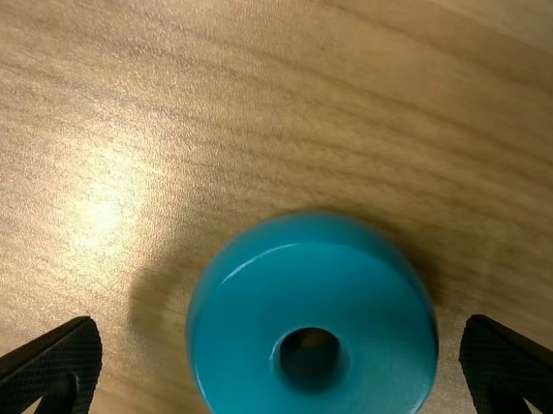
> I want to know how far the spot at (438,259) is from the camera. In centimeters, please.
10.1 centimeters.
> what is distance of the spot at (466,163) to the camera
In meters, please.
0.095 meters.
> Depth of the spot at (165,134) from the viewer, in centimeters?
9.7 centimeters.
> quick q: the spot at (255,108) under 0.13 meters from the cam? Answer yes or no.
Yes.
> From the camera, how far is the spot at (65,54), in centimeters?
9.4 centimeters.
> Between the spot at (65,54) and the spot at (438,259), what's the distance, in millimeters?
111 millimeters.
